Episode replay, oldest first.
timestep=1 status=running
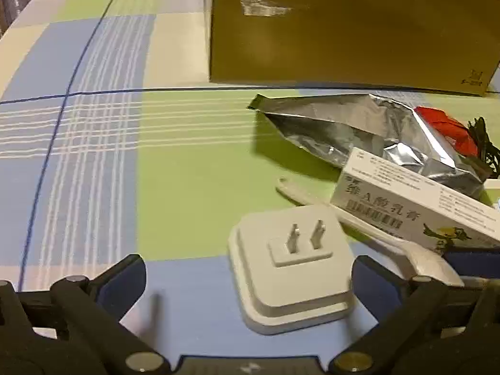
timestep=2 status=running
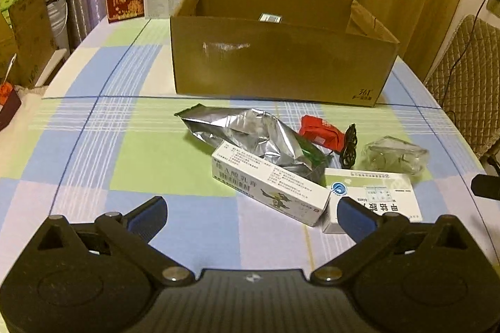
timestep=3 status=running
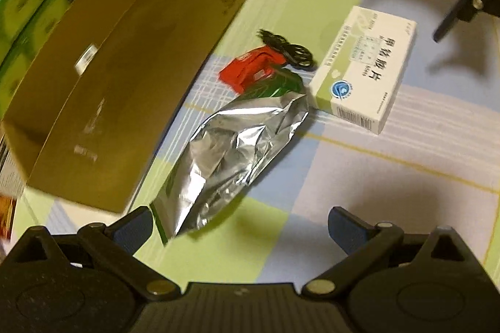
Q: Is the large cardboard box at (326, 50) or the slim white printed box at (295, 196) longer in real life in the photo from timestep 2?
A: the large cardboard box
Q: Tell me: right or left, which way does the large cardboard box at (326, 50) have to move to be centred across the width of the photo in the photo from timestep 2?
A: left
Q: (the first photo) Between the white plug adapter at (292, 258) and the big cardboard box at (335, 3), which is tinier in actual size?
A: the white plug adapter
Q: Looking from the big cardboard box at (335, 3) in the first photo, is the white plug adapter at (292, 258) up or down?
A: down
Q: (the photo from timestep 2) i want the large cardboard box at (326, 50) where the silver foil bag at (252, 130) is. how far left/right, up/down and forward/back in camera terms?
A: left: 4.1 in, down: 4.5 in, back: 1.5 in
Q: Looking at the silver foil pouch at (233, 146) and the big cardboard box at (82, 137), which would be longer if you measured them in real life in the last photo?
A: the big cardboard box
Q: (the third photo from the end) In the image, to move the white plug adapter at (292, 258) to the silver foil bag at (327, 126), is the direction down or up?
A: up
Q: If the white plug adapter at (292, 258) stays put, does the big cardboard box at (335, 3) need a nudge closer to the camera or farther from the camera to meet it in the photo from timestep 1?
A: closer
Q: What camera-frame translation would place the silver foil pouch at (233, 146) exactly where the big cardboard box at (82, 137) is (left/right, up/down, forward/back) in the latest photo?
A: left: 5.6 in, up: 0.3 in, back: 0.0 in
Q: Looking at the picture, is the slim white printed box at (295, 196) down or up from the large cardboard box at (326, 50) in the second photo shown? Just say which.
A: down
